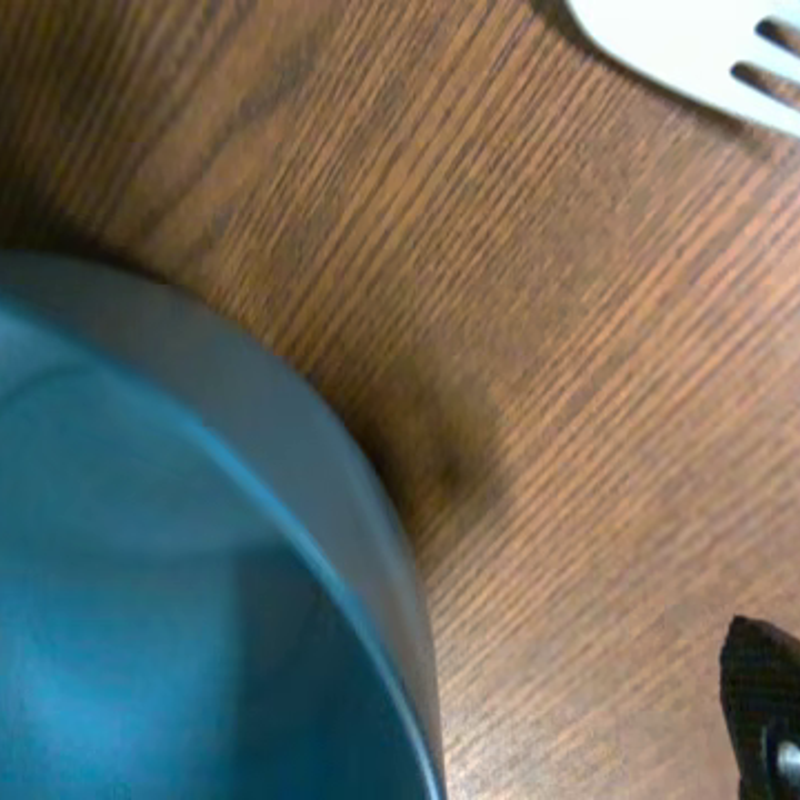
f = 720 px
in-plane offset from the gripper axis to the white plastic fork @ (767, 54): right: 64 millimetres, up: 73 millimetres
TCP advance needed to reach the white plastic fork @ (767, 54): 47 millimetres
